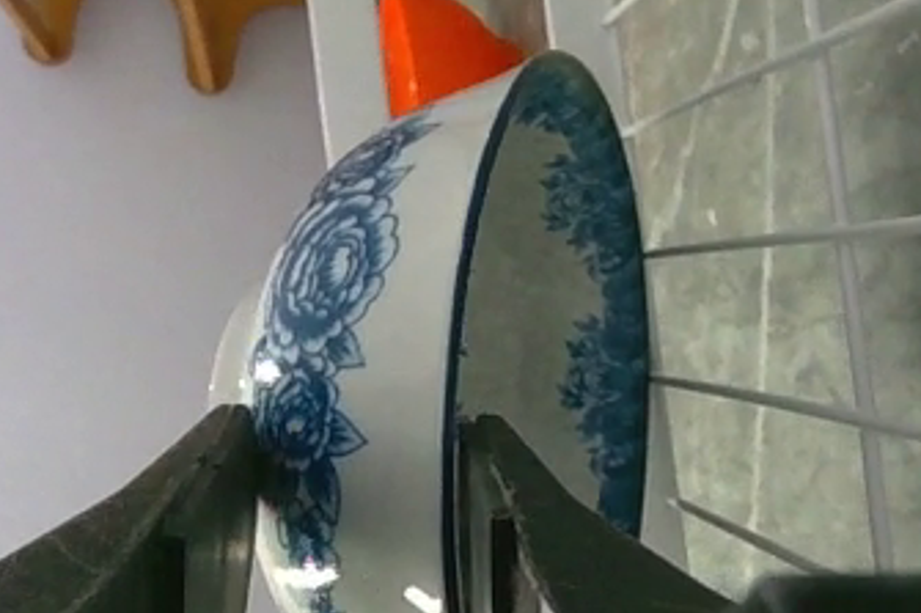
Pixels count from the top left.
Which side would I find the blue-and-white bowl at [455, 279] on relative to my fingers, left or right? Easy: right.
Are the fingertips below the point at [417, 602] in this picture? No.
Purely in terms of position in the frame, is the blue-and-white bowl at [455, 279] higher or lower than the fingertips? The blue-and-white bowl at [455, 279] is higher in the frame.
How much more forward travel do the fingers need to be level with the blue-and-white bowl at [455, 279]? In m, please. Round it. The blue-and-white bowl at [455, 279] is 0.01 meters ahead.
